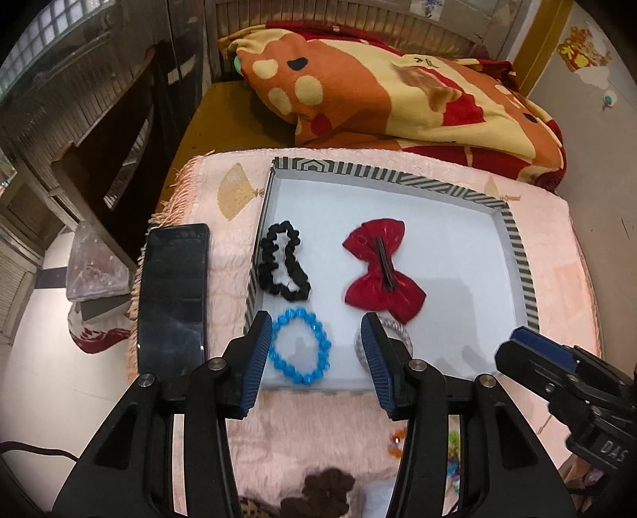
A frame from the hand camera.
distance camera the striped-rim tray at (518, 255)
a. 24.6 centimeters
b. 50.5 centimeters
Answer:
a
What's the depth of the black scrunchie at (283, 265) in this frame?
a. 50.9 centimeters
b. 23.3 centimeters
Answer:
b
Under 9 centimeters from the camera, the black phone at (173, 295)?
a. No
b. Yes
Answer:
a
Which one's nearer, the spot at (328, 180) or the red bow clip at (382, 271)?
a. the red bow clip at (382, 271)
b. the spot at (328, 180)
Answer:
a
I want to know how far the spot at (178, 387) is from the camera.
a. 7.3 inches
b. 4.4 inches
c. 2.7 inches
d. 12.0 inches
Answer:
c
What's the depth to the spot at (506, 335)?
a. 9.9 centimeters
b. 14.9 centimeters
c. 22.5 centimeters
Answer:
c
